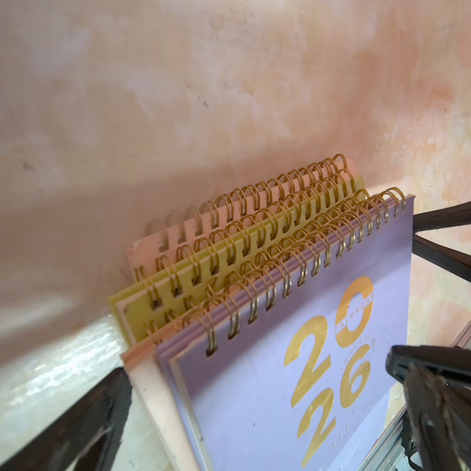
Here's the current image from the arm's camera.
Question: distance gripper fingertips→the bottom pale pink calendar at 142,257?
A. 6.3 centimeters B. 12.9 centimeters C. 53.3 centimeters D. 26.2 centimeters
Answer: A

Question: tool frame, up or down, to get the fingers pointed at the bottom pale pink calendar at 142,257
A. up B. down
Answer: A

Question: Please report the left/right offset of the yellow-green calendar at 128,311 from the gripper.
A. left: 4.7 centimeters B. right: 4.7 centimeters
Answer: A

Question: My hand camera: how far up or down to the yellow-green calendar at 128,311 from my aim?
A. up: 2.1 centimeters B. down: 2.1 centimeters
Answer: A

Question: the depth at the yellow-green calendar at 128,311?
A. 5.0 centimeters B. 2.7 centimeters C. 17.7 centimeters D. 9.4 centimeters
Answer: D

